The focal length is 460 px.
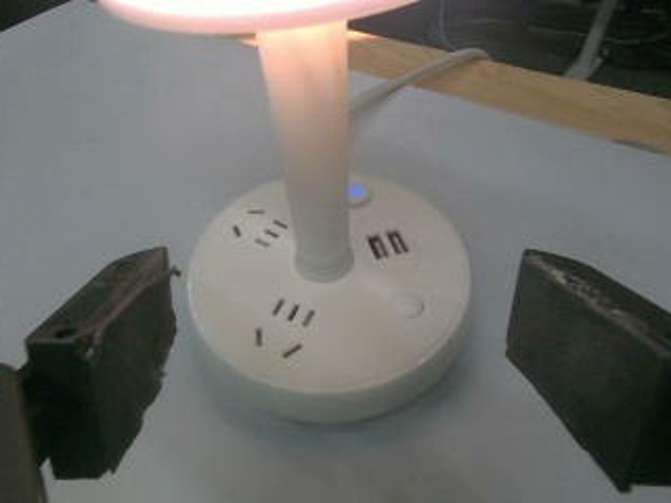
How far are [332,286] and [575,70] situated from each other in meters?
1.623

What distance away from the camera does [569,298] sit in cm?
8.4

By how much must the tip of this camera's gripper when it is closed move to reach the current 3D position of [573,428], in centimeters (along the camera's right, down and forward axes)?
(4.3, 2.5, -2.9)

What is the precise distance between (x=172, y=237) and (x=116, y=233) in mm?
33

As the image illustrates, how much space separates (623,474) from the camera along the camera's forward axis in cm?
7.4

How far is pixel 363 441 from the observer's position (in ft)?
0.551

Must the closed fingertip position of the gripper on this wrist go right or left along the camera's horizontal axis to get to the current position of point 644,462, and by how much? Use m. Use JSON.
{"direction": "right", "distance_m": 0.047}

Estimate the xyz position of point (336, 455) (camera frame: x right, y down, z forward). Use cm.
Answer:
(0.0, 7.4, 16.5)

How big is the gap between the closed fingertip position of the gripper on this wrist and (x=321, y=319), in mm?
58

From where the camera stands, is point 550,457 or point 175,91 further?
point 175,91

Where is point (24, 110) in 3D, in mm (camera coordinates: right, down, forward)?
(-238, -109, 327)

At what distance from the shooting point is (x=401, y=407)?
0.578ft

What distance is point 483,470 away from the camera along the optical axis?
6.35 inches

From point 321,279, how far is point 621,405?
4.54 inches

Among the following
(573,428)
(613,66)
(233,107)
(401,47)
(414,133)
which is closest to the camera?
(573,428)

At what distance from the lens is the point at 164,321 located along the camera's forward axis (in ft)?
0.285

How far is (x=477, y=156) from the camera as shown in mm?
273

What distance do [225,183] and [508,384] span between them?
0.180 meters

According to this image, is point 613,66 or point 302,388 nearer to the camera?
point 302,388

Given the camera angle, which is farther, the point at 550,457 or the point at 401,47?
the point at 401,47

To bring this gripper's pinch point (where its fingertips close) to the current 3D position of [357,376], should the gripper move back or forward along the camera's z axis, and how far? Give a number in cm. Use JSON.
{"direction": "forward", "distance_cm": 4.1}

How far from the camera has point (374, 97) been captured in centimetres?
31.4

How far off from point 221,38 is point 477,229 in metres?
0.287

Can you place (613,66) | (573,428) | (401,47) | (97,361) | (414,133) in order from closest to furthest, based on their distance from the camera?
1. (97,361)
2. (573,428)
3. (414,133)
4. (401,47)
5. (613,66)

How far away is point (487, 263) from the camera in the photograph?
221 millimetres

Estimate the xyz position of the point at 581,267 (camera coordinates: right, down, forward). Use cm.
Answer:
(4.6, 0.3, 8.9)

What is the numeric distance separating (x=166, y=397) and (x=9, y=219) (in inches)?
6.35
